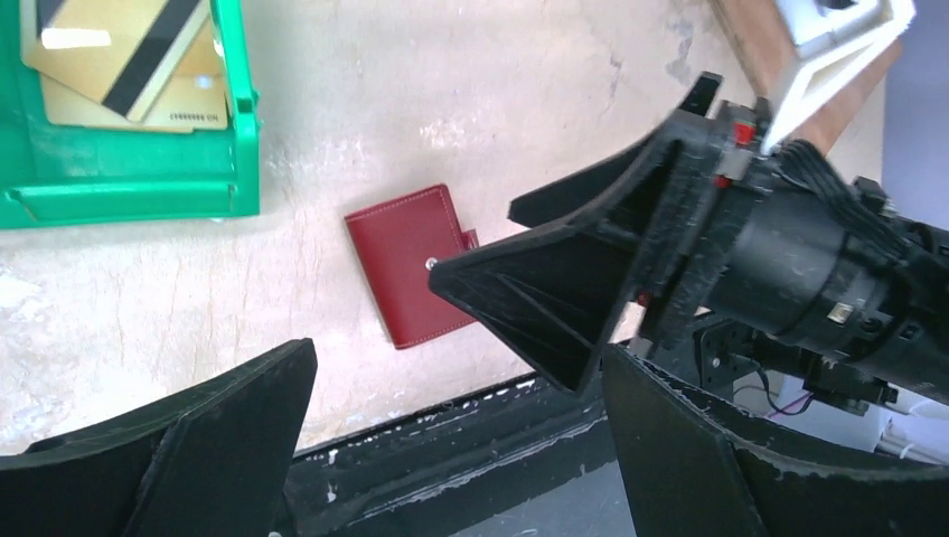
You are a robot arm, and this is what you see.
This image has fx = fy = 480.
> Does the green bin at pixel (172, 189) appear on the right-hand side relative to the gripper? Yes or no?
No.
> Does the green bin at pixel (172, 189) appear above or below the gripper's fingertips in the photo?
Above.
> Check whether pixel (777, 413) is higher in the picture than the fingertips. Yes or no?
No.
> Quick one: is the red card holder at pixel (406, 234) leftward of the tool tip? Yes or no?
Yes.
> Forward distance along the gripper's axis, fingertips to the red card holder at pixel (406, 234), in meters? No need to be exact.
Around 0.17 m.
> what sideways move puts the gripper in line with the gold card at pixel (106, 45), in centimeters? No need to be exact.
Left 20 cm.
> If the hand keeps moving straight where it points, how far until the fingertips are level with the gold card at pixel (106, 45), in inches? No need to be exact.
Around 7 in.
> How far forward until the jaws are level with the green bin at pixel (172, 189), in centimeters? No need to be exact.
Around 12 cm.
